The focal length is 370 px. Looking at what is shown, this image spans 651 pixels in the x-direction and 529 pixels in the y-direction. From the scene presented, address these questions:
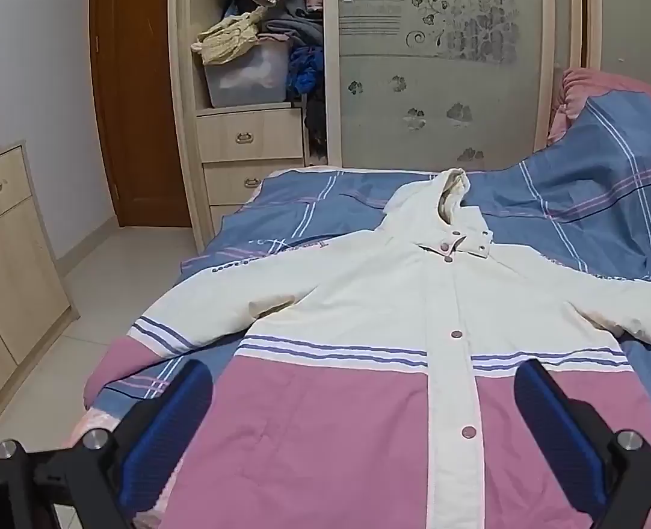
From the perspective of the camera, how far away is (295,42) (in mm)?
1178

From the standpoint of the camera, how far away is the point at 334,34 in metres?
1.07

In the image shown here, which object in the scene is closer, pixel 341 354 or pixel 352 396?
pixel 352 396

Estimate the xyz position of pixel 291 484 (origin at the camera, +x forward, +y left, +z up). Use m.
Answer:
(0.299, 0.036, -0.203)

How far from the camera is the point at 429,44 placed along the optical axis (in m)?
1.06

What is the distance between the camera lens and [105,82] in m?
1.72

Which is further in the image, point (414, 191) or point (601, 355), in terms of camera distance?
point (414, 191)

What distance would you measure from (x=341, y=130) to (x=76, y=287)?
152.7 centimetres

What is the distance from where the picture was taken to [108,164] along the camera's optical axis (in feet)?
6.52

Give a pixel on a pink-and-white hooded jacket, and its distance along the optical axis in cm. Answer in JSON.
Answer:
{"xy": [391, 356], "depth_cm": 44.0}

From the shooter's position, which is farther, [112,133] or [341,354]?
[112,133]

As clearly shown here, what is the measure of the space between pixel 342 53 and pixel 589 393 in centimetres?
119.8

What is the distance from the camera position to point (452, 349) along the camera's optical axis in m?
0.45

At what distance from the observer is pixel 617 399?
321 mm

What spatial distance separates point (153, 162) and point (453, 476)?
7.030 ft

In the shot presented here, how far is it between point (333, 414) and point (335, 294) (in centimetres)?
21.8

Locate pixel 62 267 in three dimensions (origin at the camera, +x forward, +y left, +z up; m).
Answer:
(1.689, 1.478, -0.023)

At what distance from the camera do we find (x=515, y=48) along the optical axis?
3.309 feet
